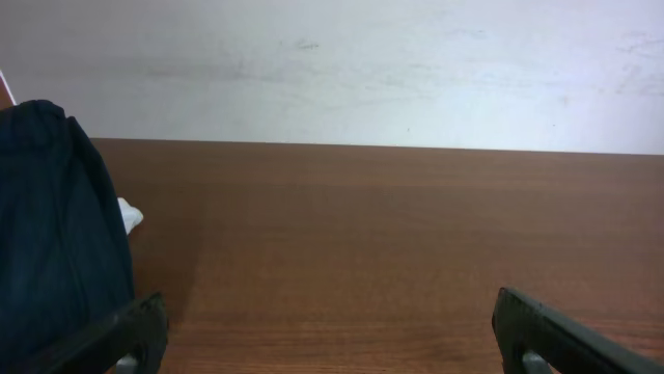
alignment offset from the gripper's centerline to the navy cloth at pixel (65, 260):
18.7 centimeters left / 7.7 centimeters down.
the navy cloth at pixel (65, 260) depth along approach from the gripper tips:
11.7 centimeters.
